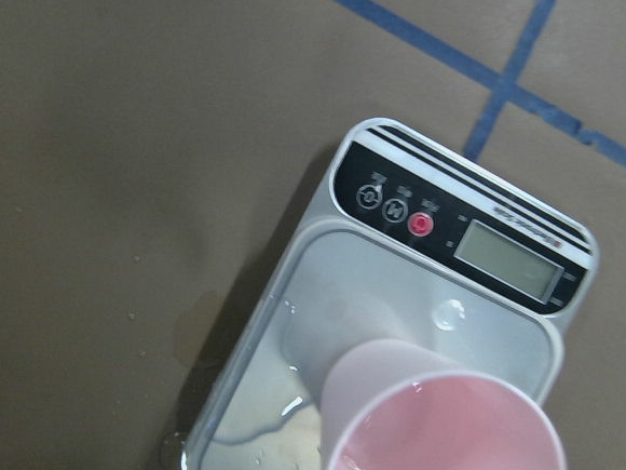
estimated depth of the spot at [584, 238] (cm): 26
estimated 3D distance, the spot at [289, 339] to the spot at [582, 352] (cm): 17
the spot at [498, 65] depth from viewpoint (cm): 26
